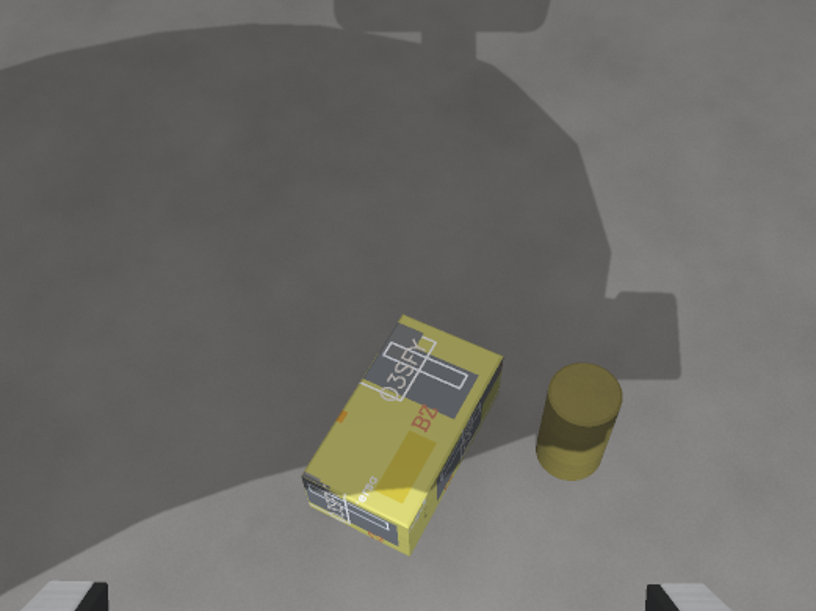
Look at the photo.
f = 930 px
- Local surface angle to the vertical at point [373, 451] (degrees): 90
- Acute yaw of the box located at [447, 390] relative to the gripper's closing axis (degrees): 61
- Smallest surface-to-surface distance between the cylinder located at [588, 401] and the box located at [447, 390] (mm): 19
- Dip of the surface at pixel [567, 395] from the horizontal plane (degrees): 0
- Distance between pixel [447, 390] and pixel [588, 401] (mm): 46
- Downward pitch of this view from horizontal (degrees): 55
